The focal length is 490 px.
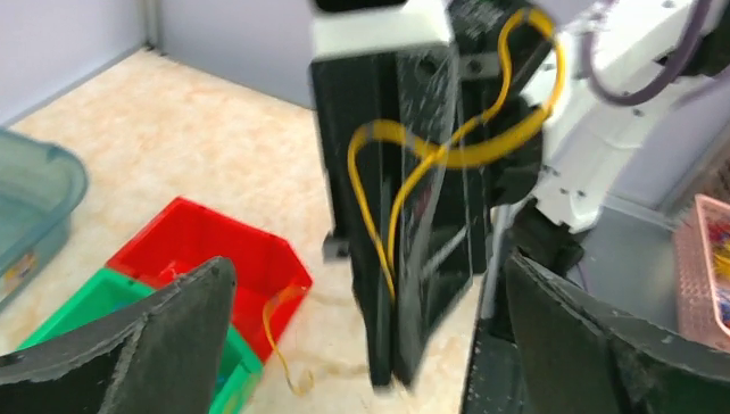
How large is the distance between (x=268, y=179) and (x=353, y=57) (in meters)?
0.558

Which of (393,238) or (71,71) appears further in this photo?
(71,71)

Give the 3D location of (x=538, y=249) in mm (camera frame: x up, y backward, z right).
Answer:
(-50, -571, 202)

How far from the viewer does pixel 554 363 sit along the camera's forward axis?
0.351 ft

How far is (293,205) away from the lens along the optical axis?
0.701 m

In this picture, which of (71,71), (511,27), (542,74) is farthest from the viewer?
(71,71)

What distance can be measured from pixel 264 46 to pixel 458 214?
804 mm

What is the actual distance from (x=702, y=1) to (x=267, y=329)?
1.512 feet

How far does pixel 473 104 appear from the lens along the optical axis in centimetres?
21.1

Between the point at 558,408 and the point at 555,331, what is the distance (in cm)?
1.6

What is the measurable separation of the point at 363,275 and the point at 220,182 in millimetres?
579

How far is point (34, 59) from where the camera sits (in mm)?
736

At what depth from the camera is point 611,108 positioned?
471 mm

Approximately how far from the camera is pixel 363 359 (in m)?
0.550

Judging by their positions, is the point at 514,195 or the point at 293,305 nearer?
the point at 514,195

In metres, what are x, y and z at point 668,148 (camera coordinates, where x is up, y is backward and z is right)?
(0.097, -0.806, 0.504)

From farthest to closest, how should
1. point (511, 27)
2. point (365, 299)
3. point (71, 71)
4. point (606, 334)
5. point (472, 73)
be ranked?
point (71, 71)
point (511, 27)
point (472, 73)
point (365, 299)
point (606, 334)

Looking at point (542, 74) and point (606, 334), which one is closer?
point (606, 334)

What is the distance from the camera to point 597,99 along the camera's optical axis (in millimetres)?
365

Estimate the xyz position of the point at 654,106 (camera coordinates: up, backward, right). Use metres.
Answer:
(0.092, -0.443, 0.264)

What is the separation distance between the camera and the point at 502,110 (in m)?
0.292

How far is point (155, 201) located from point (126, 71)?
1.112 feet

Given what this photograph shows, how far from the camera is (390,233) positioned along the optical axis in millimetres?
168
